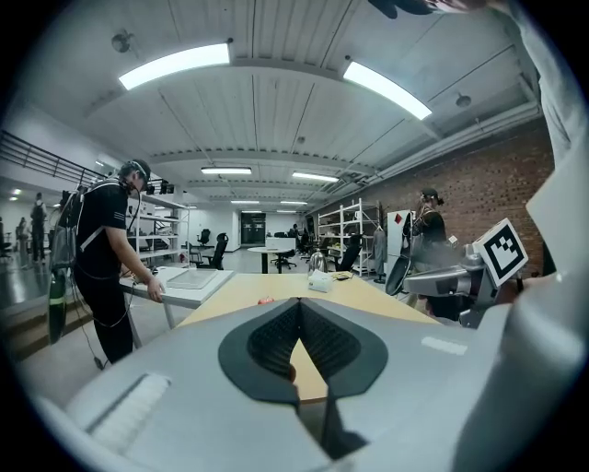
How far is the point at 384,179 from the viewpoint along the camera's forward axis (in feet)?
10.098

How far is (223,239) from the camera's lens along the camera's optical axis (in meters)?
2.294

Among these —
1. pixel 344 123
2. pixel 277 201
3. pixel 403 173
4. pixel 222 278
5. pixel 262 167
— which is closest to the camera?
pixel 222 278

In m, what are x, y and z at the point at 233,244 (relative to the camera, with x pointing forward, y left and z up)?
(5.200, 2.501, -0.482)

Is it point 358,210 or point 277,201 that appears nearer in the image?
point 358,210

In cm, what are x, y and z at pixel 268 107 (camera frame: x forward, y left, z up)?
(155.7, 40.2, 177.2)

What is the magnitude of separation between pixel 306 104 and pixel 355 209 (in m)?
3.038

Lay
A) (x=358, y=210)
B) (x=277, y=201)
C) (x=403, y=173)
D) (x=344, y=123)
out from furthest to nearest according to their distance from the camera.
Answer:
(x=277, y=201) > (x=358, y=210) > (x=403, y=173) > (x=344, y=123)

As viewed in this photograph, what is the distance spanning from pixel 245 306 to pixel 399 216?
109.33 inches

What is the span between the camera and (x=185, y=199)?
4.683m

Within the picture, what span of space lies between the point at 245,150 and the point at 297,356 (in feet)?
10.775

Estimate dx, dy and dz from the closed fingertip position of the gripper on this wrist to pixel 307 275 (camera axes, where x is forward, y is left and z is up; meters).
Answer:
(0.914, -0.076, -0.269)

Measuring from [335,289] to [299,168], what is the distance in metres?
3.433

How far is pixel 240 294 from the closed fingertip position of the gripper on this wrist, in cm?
76.1

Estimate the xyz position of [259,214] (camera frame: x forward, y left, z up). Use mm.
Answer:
(5643, 1564, 759)

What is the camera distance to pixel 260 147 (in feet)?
8.373

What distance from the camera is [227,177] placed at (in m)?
3.942

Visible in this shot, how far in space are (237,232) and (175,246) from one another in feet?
7.964

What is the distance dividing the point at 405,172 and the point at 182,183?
20.322 feet

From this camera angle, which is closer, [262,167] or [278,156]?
[278,156]

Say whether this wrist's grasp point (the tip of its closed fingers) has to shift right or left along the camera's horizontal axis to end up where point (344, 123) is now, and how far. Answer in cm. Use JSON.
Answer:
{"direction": "right", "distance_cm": 77.0}

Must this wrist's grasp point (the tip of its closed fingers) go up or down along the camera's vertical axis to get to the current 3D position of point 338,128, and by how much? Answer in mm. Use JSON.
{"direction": "up", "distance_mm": 1812}

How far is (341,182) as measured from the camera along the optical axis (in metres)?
3.971

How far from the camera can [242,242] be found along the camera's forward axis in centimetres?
550.6

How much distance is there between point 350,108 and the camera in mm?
1511

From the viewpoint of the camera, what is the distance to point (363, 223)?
365.0cm

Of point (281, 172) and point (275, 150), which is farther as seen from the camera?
point (281, 172)
